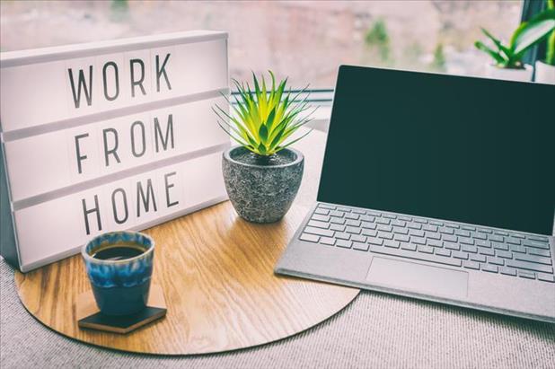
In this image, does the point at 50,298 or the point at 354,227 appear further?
the point at 354,227

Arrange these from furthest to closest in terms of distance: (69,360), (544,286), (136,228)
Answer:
(136,228)
(544,286)
(69,360)

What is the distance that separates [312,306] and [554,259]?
1.18 ft

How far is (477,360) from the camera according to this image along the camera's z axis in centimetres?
65

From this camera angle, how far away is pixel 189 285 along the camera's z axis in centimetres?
77

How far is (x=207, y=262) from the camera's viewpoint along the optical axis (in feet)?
2.71

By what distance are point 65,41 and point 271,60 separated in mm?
509

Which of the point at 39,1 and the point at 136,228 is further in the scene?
the point at 39,1

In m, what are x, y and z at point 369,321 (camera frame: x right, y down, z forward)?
(0.11, 0.16, 0.71)

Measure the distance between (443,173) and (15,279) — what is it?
24.9 inches

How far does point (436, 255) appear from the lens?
84cm

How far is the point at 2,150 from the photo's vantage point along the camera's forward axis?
73 cm

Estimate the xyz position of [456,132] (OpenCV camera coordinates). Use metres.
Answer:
(0.28, -0.08, 0.95)

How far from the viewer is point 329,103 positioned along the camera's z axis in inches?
64.7

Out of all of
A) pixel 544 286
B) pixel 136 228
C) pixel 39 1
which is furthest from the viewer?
pixel 39 1

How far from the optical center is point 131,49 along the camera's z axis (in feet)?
2.77

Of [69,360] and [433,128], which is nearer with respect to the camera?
[69,360]

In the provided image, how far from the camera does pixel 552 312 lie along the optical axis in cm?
71

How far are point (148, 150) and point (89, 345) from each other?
13.1 inches

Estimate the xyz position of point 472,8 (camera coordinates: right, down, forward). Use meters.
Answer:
(0.56, -0.50, 1.73)

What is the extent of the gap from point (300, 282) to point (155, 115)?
1.08 ft

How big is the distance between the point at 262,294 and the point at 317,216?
8.4 inches

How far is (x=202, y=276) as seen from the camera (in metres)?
0.79
